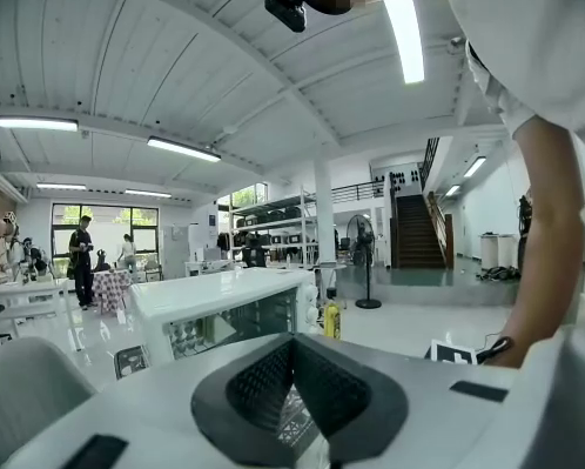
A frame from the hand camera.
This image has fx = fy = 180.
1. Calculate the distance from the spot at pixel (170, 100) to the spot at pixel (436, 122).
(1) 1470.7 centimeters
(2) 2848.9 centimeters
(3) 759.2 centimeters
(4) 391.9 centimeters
4
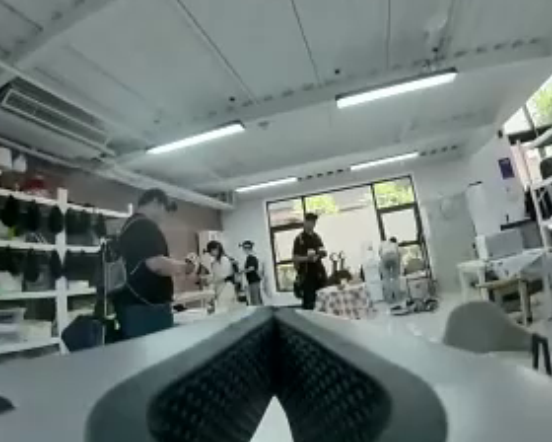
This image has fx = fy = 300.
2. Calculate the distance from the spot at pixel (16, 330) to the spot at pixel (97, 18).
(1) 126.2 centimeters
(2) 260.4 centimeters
2
